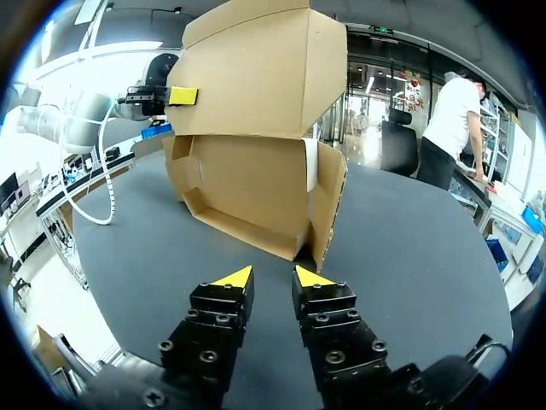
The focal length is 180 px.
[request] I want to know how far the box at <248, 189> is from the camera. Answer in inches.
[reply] around 9.7 in
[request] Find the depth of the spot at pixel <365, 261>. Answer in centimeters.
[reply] around 20.4 cm
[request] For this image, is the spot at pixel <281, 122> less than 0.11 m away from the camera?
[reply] no
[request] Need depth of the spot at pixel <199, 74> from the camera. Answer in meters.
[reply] around 0.165 m
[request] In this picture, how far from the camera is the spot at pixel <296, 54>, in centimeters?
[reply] around 11.2 cm
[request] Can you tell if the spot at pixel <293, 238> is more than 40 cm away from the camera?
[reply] no
